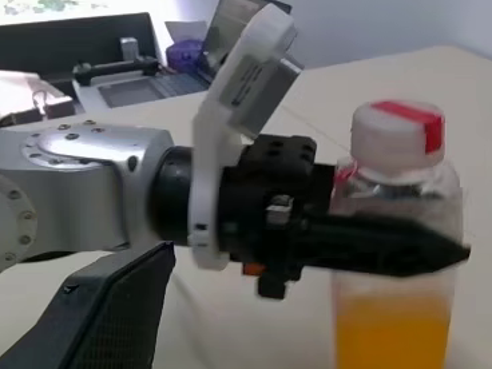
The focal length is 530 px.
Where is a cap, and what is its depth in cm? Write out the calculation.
Location: (399, 135)
Opposite edges: (352, 137), (443, 137)
Span in the image = 443 − 352 = 91 px
Actual span ≈ 3.6 cm
Depth = focal length × actual span ÷ span in the image = 530 × 3.6 ÷ 91 = 21.0 cm
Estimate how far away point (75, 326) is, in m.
0.067
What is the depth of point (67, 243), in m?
0.243
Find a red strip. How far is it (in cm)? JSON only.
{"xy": [431, 120], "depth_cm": 20.2}
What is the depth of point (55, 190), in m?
0.229
